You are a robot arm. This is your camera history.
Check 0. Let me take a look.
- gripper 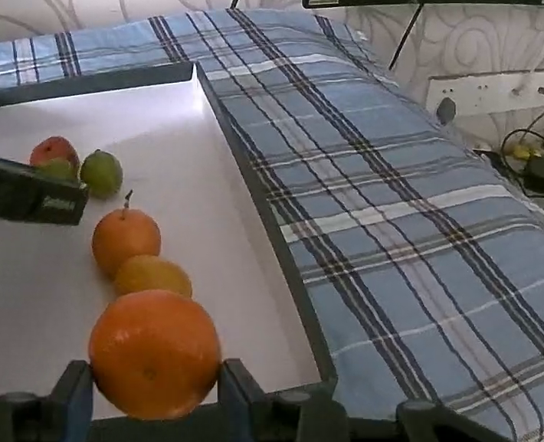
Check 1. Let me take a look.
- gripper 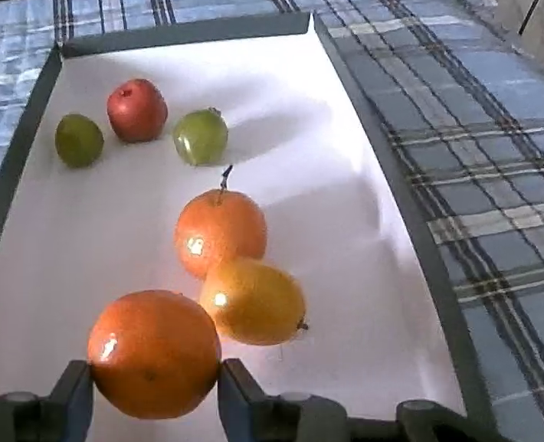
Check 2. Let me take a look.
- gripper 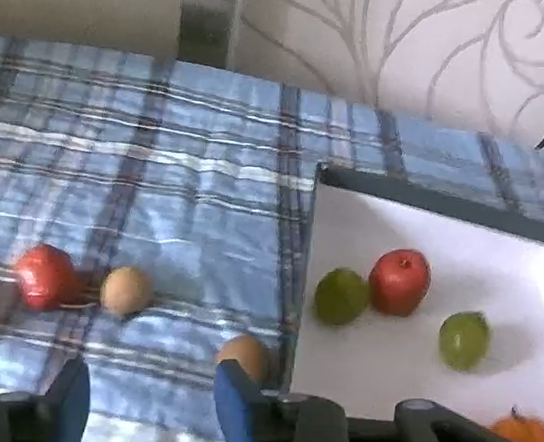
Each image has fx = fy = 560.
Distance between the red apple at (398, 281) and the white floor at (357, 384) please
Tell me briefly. approx 5.9 centimeters
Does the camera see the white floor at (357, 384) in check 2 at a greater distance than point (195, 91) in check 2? no
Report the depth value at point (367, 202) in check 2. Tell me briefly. About 34.7 centimeters.
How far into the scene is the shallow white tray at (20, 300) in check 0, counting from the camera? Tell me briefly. Around 28.9 centimeters.
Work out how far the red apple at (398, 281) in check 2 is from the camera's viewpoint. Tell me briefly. 28.7 centimeters, roughly.
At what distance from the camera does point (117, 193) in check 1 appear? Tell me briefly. 28.5 centimeters.
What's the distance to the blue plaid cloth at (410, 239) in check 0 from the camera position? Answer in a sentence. That's 34.7 centimeters.
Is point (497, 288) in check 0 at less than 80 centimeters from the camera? yes
